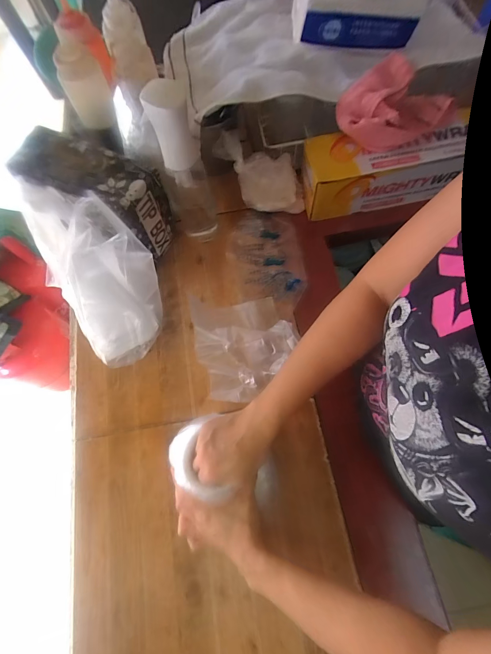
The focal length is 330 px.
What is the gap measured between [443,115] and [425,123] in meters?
0.04

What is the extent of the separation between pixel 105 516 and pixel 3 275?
1010 mm

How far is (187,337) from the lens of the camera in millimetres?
579

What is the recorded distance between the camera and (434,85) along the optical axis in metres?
0.54

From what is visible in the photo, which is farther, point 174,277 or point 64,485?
point 64,485

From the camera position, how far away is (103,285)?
452mm

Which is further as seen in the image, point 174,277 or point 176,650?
point 174,277

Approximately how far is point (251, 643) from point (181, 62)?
3.250ft

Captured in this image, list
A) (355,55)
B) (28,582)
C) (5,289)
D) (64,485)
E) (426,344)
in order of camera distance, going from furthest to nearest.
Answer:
(64,485)
(28,582)
(5,289)
(355,55)
(426,344)

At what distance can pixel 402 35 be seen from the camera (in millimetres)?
550

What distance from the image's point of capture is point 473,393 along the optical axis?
0.22 meters

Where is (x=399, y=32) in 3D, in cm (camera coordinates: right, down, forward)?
(25.9, -49.5, 54.8)

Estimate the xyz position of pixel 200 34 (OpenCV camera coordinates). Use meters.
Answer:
(-0.092, -0.597, 0.664)

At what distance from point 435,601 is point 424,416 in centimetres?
36.5

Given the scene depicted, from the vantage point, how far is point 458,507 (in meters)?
0.22

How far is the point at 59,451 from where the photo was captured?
1685 mm

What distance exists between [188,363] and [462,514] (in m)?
0.43

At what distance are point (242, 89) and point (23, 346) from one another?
98.5 centimetres

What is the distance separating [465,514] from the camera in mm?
218

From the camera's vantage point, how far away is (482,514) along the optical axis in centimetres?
20.7

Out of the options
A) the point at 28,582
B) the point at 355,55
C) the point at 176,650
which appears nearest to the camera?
the point at 176,650

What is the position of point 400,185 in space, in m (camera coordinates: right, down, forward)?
(0.287, -0.263, 0.604)

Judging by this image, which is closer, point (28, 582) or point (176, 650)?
point (176, 650)
